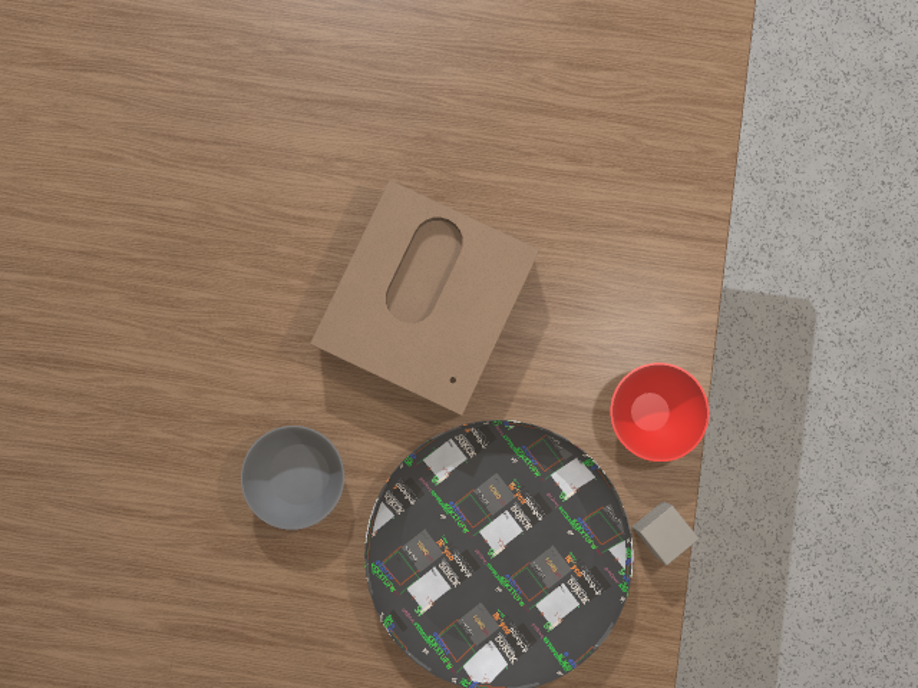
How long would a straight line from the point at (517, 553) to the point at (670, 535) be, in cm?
15.7 cm.
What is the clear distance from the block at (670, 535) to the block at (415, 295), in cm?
21.2 cm.
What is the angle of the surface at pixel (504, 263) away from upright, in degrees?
90°.
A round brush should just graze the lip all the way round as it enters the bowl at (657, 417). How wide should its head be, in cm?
9.5 cm.
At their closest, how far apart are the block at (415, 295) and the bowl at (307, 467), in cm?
7.6 cm.
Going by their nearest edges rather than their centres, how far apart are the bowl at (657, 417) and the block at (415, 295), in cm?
12.9 cm.
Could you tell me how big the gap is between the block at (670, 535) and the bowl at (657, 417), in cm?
4.5 cm.
